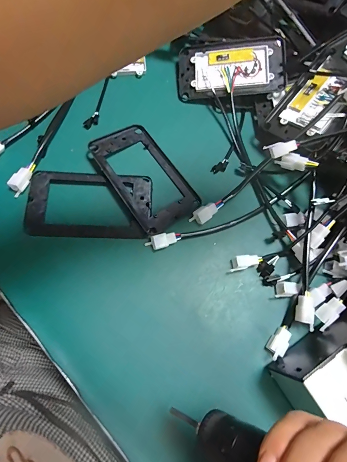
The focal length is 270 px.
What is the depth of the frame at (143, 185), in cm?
36.8
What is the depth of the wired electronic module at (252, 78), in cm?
41.9
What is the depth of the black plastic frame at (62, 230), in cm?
35.1
